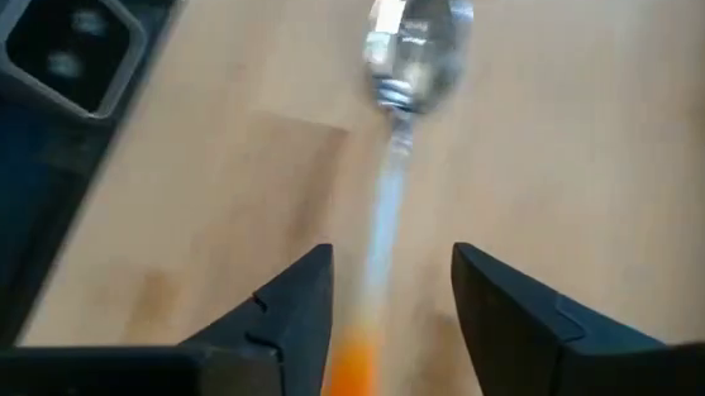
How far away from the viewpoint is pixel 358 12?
0.173 m

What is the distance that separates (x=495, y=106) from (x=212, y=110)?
0.111 m

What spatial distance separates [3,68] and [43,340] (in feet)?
0.302

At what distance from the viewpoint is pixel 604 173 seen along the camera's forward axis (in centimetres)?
14.1

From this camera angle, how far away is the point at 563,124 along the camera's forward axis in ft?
0.487

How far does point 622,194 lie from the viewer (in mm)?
138

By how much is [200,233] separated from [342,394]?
7.4 centimetres

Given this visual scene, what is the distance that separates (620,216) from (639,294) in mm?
25

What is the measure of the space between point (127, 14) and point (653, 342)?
0.194m

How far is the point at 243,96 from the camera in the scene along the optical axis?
0.167 m

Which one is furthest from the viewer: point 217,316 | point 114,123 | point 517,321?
point 114,123

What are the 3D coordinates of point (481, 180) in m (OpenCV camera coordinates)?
(0.046, -0.006, 0.145)

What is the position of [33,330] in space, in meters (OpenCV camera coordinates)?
(-0.113, 0.047, 0.148)

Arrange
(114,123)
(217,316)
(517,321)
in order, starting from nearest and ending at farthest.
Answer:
(517,321), (217,316), (114,123)

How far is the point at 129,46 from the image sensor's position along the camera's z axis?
167 mm

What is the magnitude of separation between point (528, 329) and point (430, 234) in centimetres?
7.4

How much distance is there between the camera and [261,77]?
16.8 cm

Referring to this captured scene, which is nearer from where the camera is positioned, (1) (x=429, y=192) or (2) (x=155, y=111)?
(1) (x=429, y=192)

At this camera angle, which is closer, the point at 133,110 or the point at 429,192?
the point at 429,192

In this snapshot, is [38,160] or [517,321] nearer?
[517,321]

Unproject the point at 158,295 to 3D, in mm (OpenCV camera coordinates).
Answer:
(-68, 34, 147)

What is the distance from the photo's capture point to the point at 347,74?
165mm

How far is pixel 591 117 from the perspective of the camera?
148 mm
